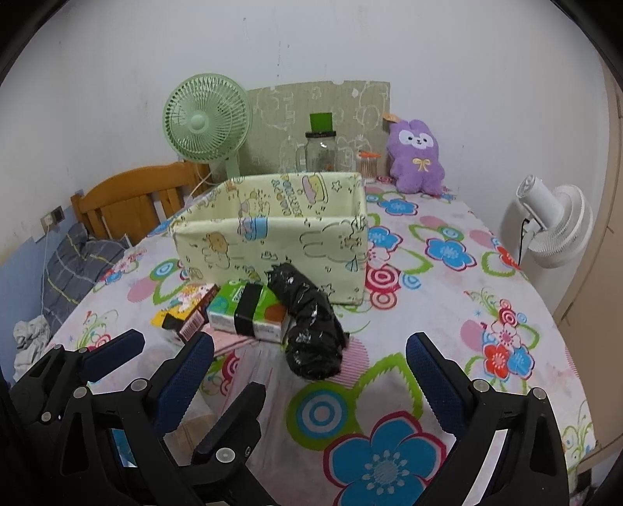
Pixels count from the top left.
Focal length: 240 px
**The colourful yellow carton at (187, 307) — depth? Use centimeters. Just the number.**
21.6

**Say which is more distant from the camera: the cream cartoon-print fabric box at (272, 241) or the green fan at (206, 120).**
green fan

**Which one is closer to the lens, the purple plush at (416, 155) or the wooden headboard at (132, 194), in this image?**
purple plush

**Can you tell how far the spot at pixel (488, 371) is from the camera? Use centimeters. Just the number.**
15.5

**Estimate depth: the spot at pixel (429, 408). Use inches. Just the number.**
5.6

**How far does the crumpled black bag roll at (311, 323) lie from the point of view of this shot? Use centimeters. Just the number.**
17.2

